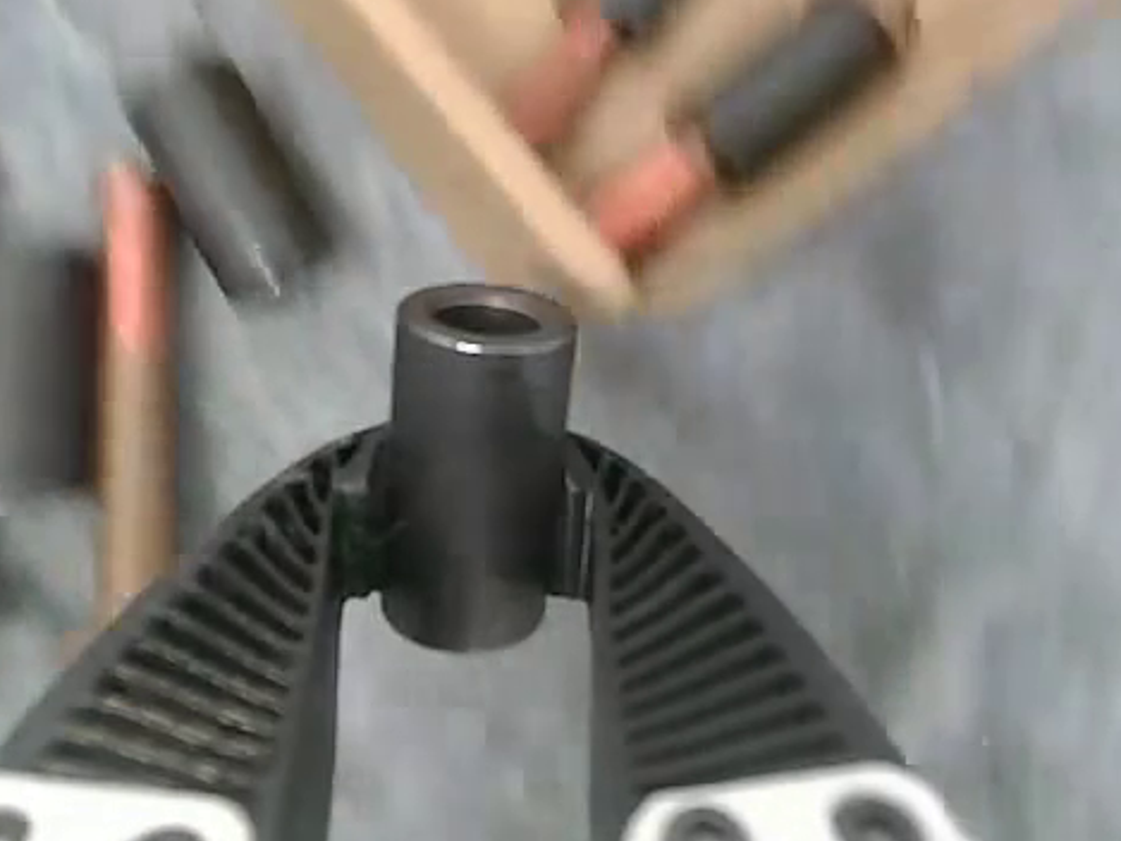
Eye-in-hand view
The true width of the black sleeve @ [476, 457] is 0.8 inches.
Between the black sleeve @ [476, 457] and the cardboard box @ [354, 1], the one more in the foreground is the black sleeve.
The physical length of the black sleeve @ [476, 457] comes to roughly 1.5 inches.
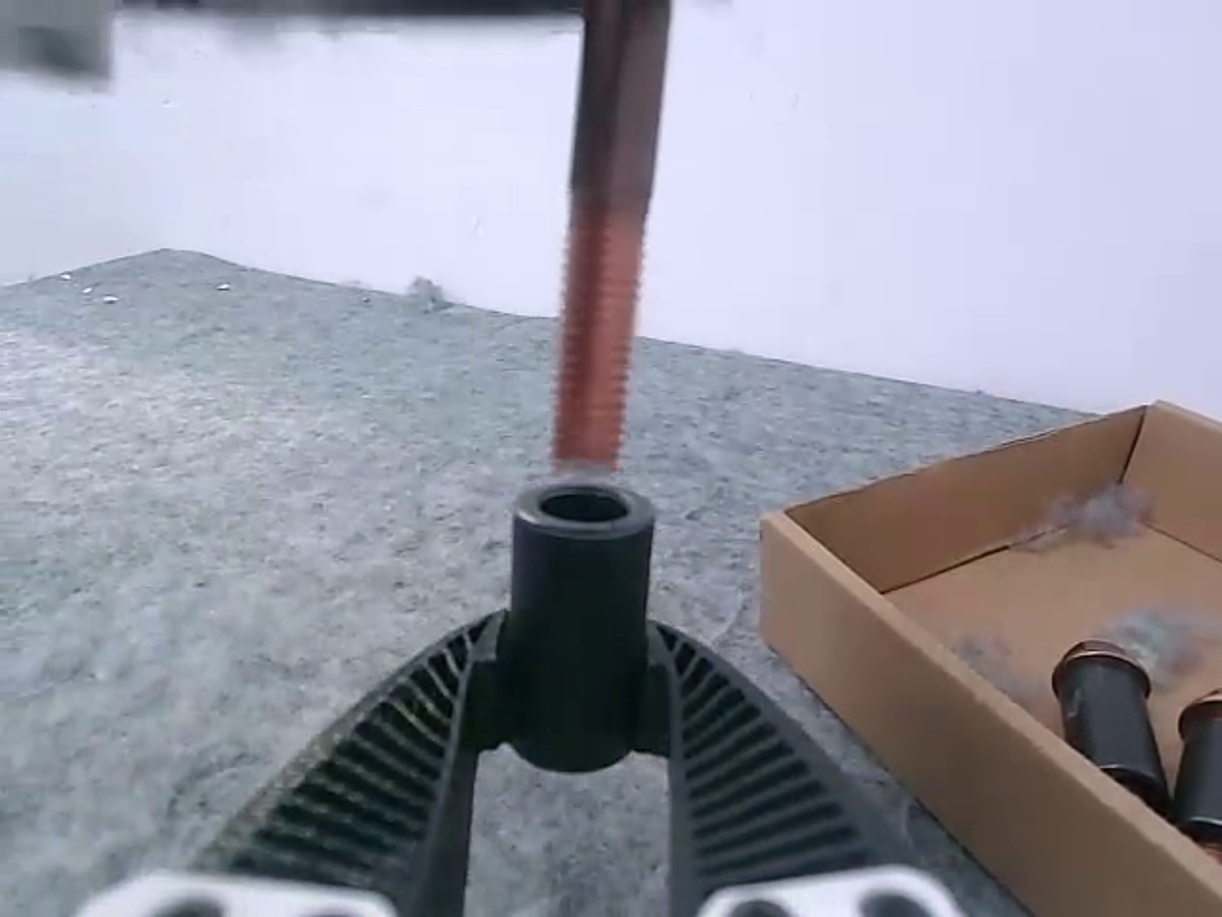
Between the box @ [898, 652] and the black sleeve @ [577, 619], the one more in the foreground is the black sleeve.
